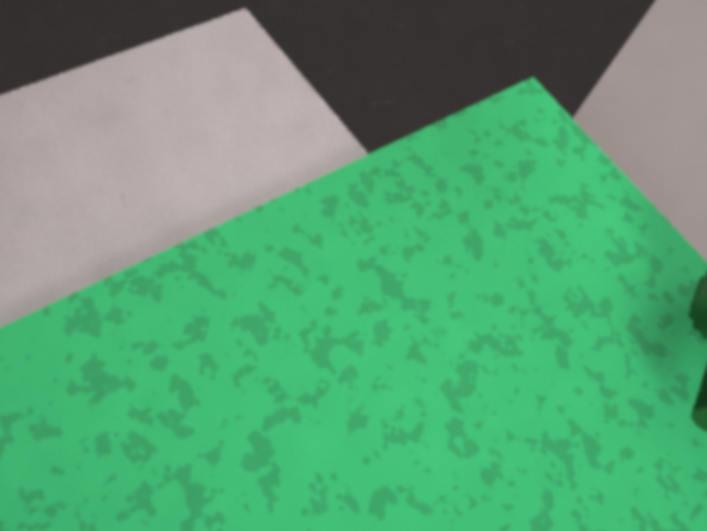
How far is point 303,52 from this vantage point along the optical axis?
1.213 meters

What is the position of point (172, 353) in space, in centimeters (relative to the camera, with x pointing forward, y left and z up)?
(12.1, 3.1, -1.5)

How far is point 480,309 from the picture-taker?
0.136 metres

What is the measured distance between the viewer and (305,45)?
122.1cm

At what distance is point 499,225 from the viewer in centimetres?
14.7

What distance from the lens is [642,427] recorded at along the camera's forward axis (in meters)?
0.131

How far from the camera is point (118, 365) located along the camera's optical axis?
0.118 metres

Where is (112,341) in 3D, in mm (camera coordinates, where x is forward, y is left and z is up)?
(119, 40, -13)

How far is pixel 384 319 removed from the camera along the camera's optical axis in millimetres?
131

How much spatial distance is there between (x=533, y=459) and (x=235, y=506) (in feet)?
0.168

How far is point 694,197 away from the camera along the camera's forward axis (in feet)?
1.375

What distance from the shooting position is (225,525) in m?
0.110

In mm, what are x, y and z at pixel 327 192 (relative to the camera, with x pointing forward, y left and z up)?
(142, 5, 15)
